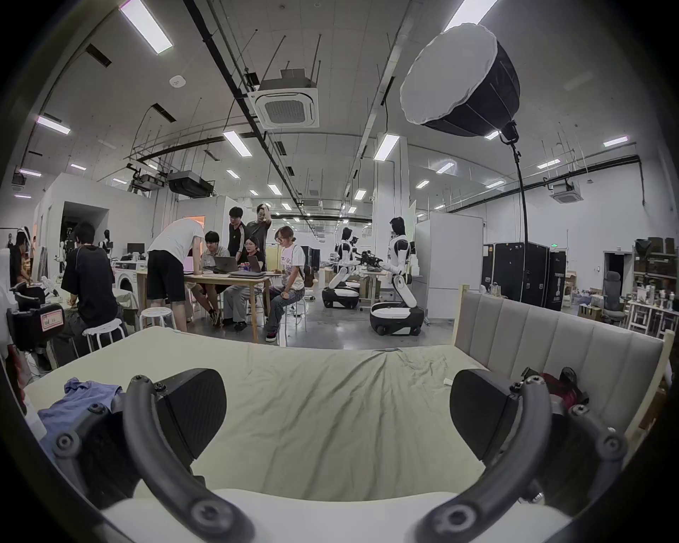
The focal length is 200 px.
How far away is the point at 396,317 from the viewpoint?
2401mm

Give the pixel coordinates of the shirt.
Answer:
(80, 400)

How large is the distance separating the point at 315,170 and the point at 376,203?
3562mm

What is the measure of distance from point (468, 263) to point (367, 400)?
119.16 inches

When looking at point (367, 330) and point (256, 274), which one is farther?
point (367, 330)

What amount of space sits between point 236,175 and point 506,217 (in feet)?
33.31

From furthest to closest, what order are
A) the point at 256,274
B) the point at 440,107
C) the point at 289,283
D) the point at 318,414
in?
the point at 289,283 → the point at 256,274 → the point at 440,107 → the point at 318,414

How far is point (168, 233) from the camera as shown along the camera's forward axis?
4.698 ft

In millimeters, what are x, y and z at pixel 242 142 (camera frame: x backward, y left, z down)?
(-3432, 2094, -2783)

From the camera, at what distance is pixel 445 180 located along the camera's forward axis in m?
6.83

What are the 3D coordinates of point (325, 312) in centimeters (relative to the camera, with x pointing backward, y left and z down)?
(-354.8, 25.8, 72.7)

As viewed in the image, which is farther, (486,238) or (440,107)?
(486,238)

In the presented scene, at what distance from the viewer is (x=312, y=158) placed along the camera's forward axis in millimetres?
6871

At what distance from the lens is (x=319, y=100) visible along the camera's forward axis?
396.2cm

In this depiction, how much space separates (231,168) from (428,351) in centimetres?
867.4

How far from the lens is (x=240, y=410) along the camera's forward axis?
0.50 m

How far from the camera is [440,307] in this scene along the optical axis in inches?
115.53

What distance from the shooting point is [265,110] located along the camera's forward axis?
2346 millimetres
